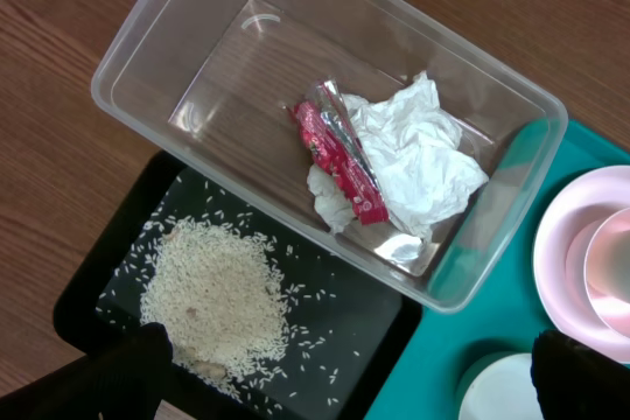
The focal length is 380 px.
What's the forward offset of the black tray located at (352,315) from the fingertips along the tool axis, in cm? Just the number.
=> 21.1
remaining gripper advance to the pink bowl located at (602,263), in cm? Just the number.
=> 19.9
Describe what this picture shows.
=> On a wooden surface, a clear plastic container holding crumpled white tissue and red wrappers sits beside a black tray with a pile of white rice-like grains and a teal tray with pink and white dishes.
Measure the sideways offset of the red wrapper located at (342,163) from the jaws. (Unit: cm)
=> 1.0 left
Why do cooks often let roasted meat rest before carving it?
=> Resting helps the meat keep more of its juices when it is cut.
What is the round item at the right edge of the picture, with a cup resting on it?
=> A pink dish
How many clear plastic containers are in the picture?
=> One
